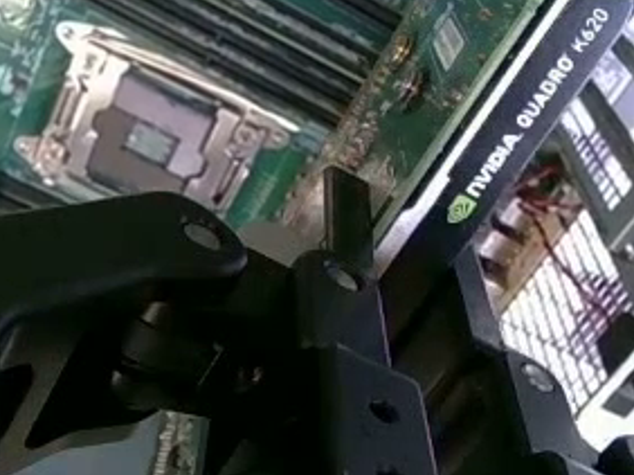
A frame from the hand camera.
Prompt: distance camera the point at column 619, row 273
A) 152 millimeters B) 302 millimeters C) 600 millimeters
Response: B) 302 millimeters

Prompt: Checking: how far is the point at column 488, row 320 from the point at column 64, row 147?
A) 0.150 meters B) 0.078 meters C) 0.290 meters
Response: C) 0.290 meters

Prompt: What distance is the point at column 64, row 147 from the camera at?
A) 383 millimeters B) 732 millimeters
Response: A) 383 millimeters

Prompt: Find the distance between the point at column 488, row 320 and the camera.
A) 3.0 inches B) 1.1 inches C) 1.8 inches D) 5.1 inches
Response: D) 5.1 inches

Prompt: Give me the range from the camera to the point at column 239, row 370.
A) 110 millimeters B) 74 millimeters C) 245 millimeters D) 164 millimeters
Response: A) 110 millimeters

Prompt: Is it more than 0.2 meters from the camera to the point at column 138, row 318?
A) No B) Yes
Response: A) No

